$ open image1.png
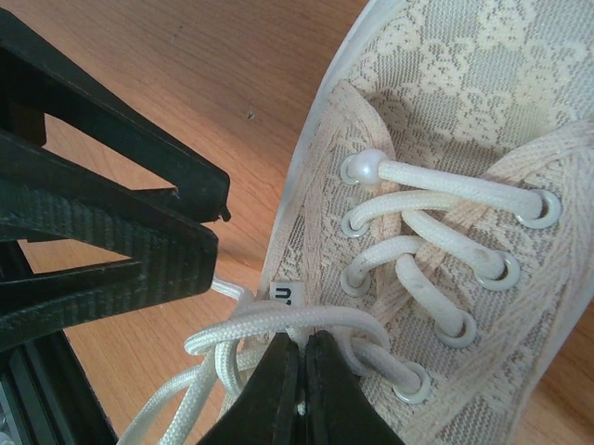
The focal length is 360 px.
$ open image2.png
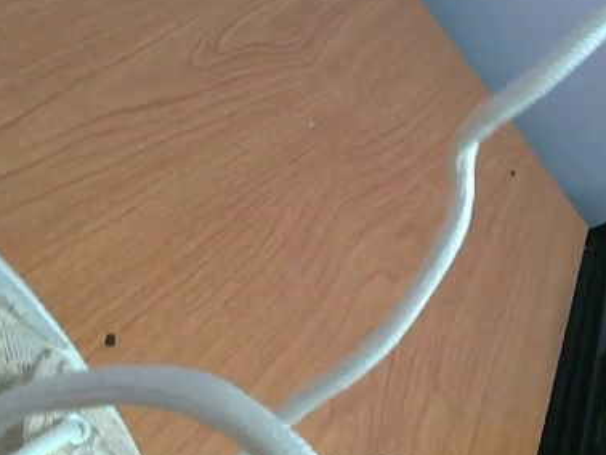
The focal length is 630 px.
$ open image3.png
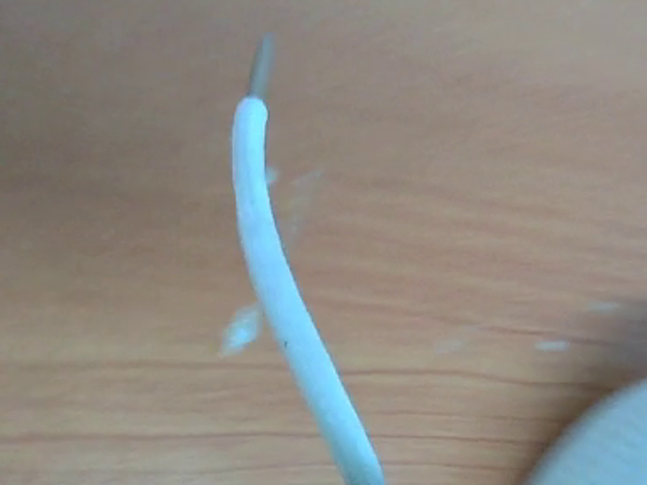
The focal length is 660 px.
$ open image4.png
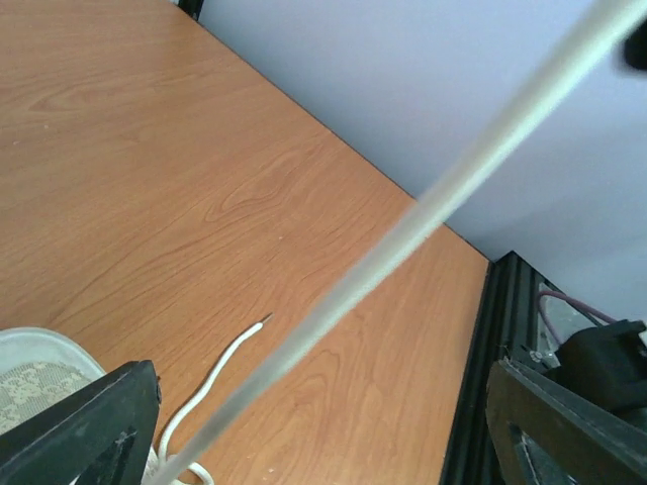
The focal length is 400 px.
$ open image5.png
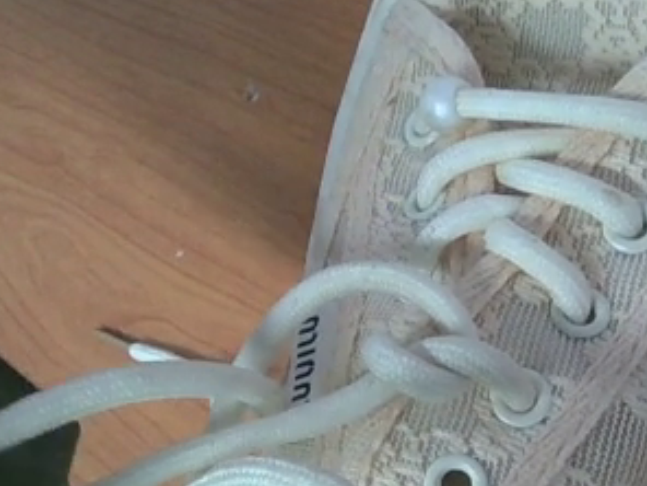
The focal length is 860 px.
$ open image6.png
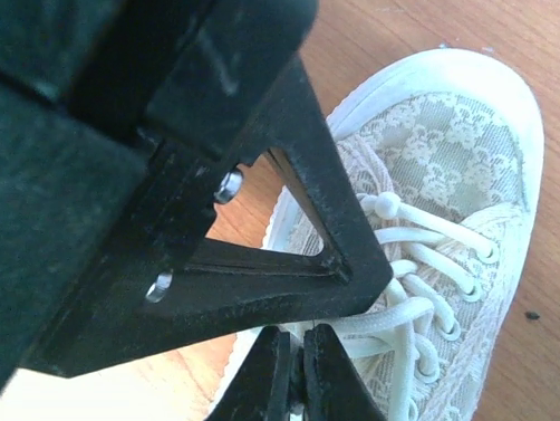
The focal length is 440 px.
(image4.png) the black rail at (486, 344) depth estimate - 48.6 centimetres
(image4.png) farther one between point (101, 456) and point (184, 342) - point (184, 342)
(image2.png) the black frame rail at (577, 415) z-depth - 43.2 centimetres
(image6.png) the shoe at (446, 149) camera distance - 17.2 centimetres
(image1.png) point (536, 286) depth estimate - 7.6 centimetres
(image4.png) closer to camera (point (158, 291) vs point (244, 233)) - point (158, 291)
